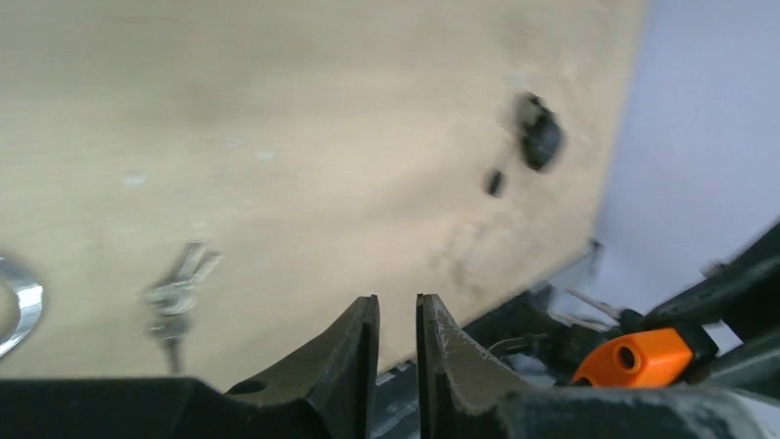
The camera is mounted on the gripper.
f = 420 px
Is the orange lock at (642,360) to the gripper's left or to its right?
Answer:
right
